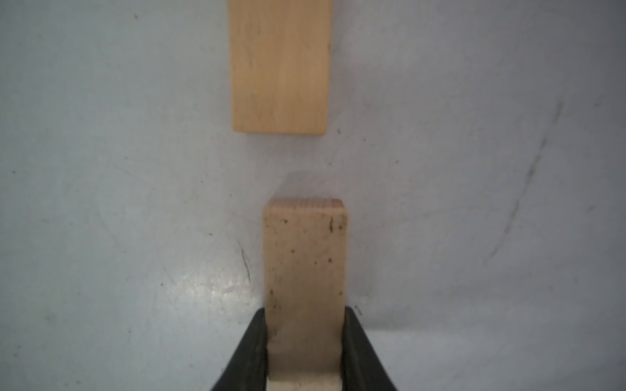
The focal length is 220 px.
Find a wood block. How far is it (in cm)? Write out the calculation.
Pixel: (305, 225)
Endpoints: (265, 290), (344, 292)
Span in the image = √((344 - 265)² + (292 - 290)²) = 79 px
Physical span ≈ 2.8 cm
Depth = focal length × physical span / span in the image = 220 × 2.8 / 79 = 7.8 cm
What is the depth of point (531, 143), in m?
0.078
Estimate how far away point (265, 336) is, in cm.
8.0
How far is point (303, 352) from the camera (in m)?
0.081
